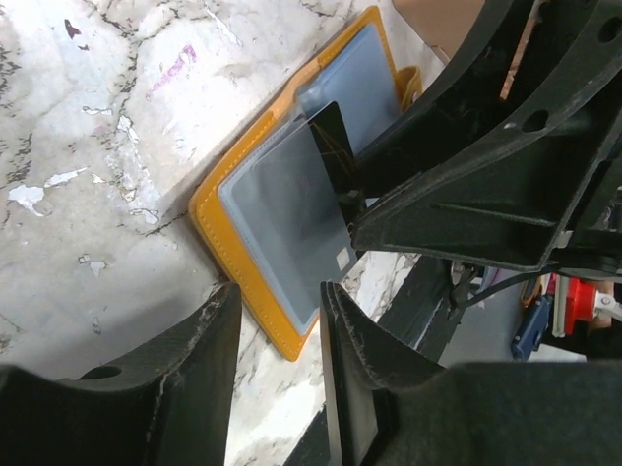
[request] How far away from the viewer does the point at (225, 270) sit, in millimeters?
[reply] Approx. 162 millimeters.
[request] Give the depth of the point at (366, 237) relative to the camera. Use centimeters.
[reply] Approx. 17.7 centimeters.
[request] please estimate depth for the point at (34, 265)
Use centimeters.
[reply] Approx. 11.2 centimeters.
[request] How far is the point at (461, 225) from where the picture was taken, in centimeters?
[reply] Approx. 18.0 centimeters.
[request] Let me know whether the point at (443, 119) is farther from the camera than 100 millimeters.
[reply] Yes.
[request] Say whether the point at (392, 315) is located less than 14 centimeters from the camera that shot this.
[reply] No.
